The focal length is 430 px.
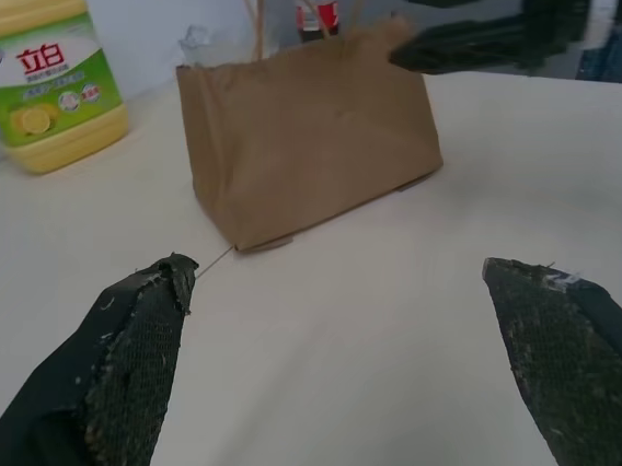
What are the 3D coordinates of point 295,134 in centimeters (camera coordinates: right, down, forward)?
(-1.3, -8.0, 34.4)

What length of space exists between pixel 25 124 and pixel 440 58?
18.13 inches

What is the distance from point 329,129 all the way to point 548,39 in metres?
0.17

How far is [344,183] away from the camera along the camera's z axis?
366 mm

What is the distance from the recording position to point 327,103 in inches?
13.78

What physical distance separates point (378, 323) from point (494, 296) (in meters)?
0.19

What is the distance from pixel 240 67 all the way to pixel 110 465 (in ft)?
1.01

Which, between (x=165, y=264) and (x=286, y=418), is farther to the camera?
(x=286, y=418)

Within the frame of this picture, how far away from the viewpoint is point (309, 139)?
34.9 centimetres

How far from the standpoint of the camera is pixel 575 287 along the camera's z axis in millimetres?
75

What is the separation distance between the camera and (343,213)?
0.38 m

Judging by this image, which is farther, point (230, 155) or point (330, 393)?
point (230, 155)

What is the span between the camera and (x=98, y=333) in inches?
2.59

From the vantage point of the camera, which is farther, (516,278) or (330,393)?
(330,393)

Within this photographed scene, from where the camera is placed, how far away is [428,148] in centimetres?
38.7

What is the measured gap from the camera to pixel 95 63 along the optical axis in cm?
51.0

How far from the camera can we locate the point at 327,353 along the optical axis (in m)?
0.27

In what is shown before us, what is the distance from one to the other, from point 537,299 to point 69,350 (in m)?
0.08

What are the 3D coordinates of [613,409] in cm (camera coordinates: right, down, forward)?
(4.4, 2.6, 6.2)

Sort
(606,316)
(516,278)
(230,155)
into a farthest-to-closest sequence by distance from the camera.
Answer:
1. (230,155)
2. (516,278)
3. (606,316)

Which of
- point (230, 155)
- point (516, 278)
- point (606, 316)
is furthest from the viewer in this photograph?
point (230, 155)

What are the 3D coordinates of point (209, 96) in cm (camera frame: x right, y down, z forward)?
(-7.5, -10.1, 31.5)

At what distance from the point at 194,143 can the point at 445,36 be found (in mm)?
200
